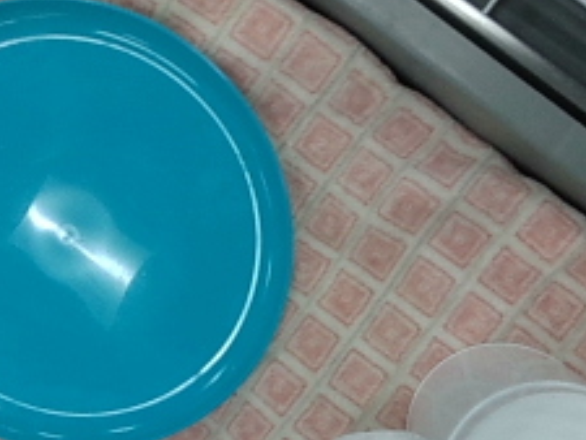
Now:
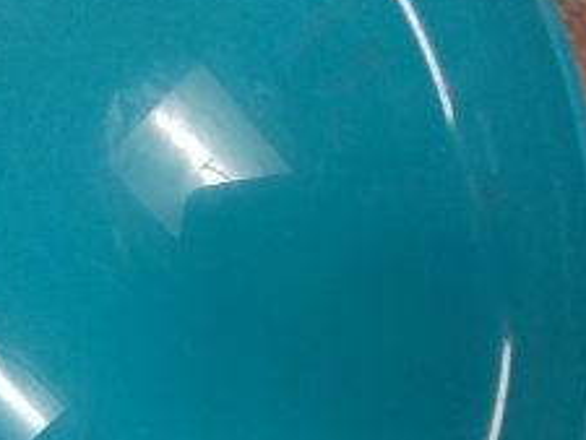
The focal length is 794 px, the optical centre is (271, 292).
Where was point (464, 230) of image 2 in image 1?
[243, 169]
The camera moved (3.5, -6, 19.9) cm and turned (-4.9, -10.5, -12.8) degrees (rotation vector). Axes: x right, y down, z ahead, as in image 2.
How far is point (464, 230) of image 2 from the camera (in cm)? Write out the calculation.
Same point in image 1: (243, 169)
Lens distortion: small
Without the rotation = (243, 169) rotated by (4.9, 10.5, 12.8) degrees = (426, 110)
Disparity in y = 110 − 230 = -120 px
Pixels from centre = 110 − 292 = -182 px
Depth = (focal length × move down − pixels from centre × move ahead) ÷ disparity = (794 × (-6) − (-182) × 19.9) ÷ (-120) = (-4764 − (-3621.8)) ÷ (-120) = -1142.2 ÷ (-120) = 9.5 cm
